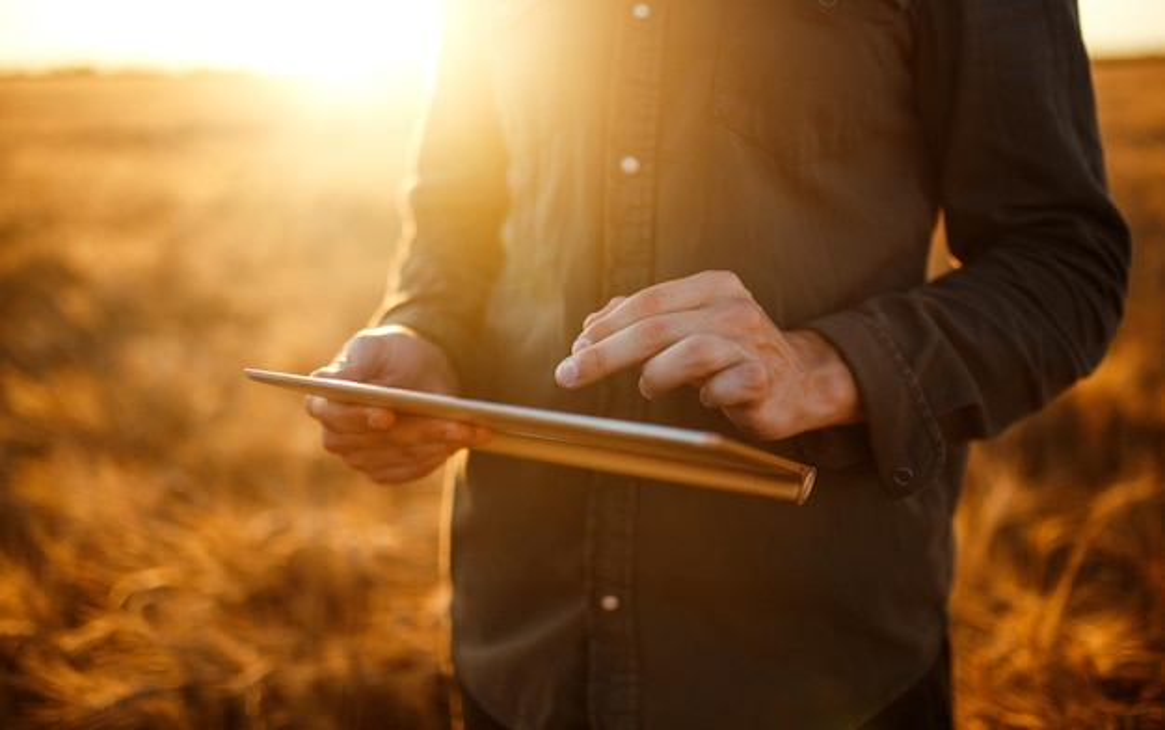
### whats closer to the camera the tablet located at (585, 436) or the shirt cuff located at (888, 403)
tablet

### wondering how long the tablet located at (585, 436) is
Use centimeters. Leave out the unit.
22

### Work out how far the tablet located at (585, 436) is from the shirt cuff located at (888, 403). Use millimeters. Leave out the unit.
173

